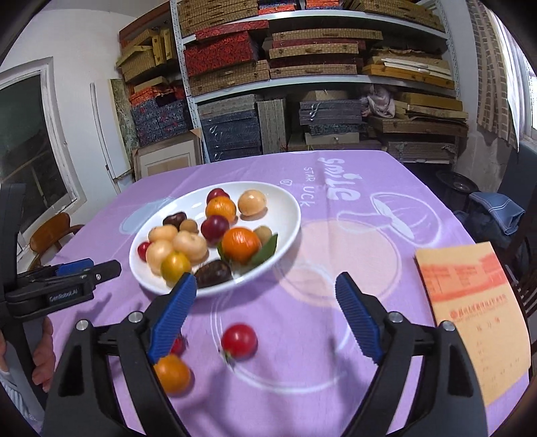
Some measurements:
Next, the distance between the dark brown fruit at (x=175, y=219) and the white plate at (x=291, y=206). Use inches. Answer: Approximately 7.1 inches
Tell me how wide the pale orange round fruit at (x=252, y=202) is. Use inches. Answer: Approximately 1.7 inches
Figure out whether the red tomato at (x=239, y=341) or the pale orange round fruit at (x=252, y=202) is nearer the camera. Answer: The red tomato
